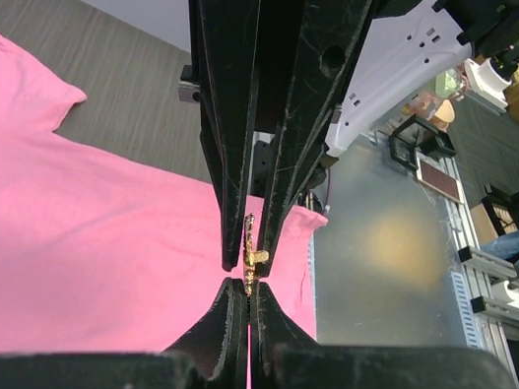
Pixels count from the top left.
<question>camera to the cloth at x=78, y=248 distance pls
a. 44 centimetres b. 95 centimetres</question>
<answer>a. 44 centimetres</answer>
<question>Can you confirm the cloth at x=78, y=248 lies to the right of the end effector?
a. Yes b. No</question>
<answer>b. No</answer>
